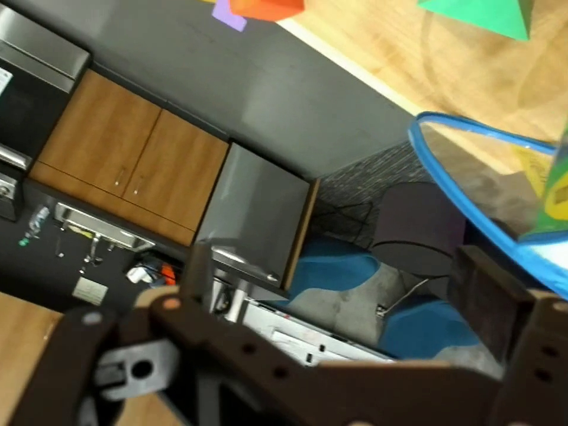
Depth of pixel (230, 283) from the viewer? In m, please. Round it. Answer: The camera is 2.76 meters from pixel (230, 283).
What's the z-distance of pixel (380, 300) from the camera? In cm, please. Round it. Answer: It's about 367 centimeters away.
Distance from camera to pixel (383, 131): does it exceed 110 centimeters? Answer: yes
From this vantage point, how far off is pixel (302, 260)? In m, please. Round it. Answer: Somewhere near 3.03 meters.
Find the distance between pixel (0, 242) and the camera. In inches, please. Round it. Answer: Looks like 102 inches.
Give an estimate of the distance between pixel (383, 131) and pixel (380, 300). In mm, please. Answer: roughly 1834 millimeters
